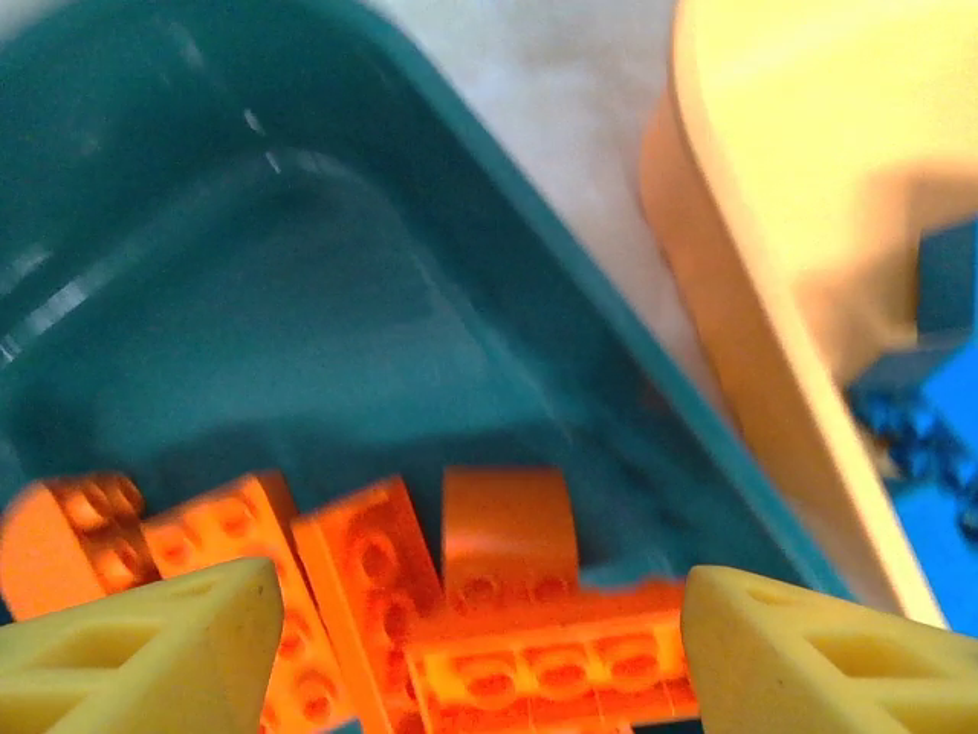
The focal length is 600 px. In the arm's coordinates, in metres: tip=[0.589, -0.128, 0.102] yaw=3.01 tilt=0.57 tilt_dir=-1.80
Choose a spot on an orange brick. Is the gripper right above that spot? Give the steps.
Orange brick: at (364, 554)
Going straight down, the gripper lands at: (471, 540)
Gap right in the picture ≈ -0.027 m
Gap up in the picture ≈ -0.006 m
Picture right, in the arm's axes = (cos(yaw), sin(yaw)) = (cos(3.01), sin(3.01)) = (-0.991, 0.131)
Picture up, in the arm's axes = (-sin(yaw), cos(yaw)) = (-0.131, -0.991)
Move = gap right × picture right + gap up × picture up = -0.027 × (-0.991, 0.131) + (-0.006) × (-0.131, -0.991) = (0.028, 0.002) m
Goal = tip + move = (0.589, -0.128) + (0.028, 0.002) = (0.617, -0.126) m
Length of the move = √(0.028² + 0.002²) = 0.028 m
Lined up (within 0.02 m)? 0.028 ≥ 0.02, so no
